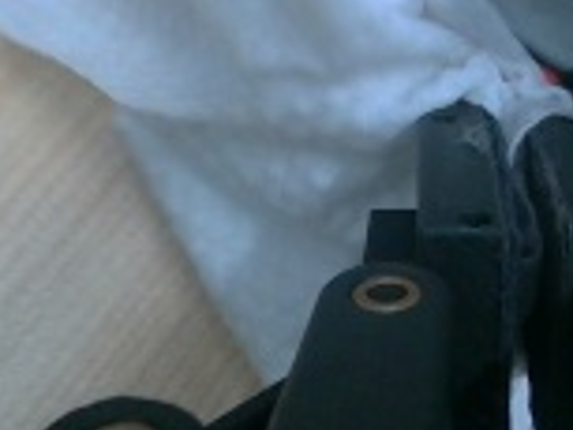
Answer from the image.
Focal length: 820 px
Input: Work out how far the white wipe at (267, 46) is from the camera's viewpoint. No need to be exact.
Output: 9 cm
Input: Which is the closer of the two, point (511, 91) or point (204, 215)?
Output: point (511, 91)
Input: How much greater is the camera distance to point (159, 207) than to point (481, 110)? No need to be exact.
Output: 4 cm
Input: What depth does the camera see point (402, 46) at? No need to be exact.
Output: 9 cm
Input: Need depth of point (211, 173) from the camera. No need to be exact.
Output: 11 cm
